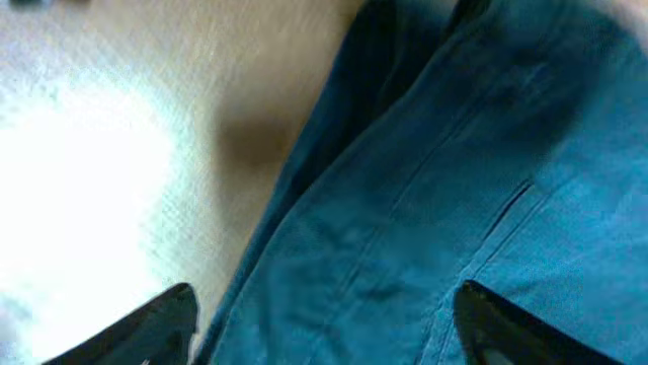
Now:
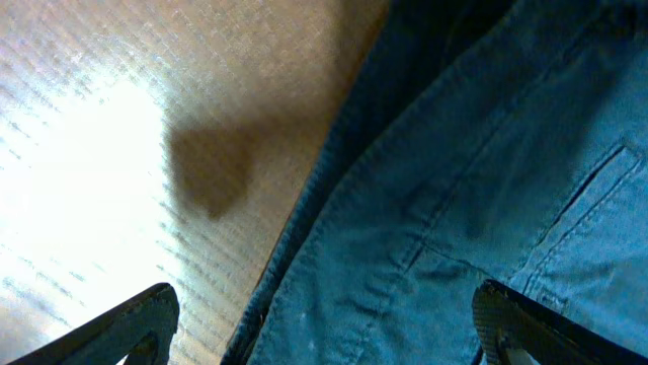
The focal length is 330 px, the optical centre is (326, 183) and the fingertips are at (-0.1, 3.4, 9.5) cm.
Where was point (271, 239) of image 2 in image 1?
[237, 256]
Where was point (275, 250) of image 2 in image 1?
[238, 268]
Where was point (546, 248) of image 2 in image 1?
[474, 269]
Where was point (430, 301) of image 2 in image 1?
[369, 315]
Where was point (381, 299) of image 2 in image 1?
[324, 314]
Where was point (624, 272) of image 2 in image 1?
[543, 288]
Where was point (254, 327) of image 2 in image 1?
[214, 338]
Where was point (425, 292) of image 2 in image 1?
[364, 308]
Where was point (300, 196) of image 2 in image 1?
[259, 224]
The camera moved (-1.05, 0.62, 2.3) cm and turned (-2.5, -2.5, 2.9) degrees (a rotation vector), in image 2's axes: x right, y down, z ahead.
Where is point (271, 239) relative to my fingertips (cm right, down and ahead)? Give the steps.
In image 1: (237, 256)
Lens distortion: small
With the camera's turn undone = (237, 256) rotated by (2.5, 2.5, -2.9) degrees = (256, 244)
Shift in x = 256 − 271 = -15 px
Pixels from centre = 256 − 326 = -70 px
Depth = (focal length × move right − pixels from centre × move ahead) / shift = (330 × (-1.05) − (-70) × 2.3) / (-15) = (-346.5 − (-161)) / (-15) = -185.5 / (-15) = 12.4 cm
Right of the camera = (x − centre x) × depth / focal length = (271 − 326) × 12.4 / 330 = -2.1 cm
Down from the camera = (y − centre y) × depth / focal length = (239 − 183) × 12.4 / 330 = 2.1 cm
From the fingertips = (right, down, depth) − fingertips = (-2.1, 2.1, 12.4) − (-0.1, 3.4, 9.5) = (-2.0, -1.3, 2.9) cm
Would the fingertips close on that exact spot? no
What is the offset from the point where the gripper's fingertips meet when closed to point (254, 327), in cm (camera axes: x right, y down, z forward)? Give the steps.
In image 1: (214, 338)
Lens distortion: small, but the point shifts too little to triangulate reliably
Estimated depth ≈ 13.8 cm
Right of the camera = (x − centre x) × depth / focal length = (254 − 326) × 13.8 / 330 = -3.0 cm
Down from the camera = (y − centre y) × depth / focal length = (327 − 183) × 13.8 / 330 = 6.0 cm
From the fingertips = (right, down, depth) − fingertips = (-3.0, 6.0, 13.8) − (-0.1, 3.4, 9.5) = (-2.9, 2.6, 4.3) cm
Would the fingertips close on that exact spot? no
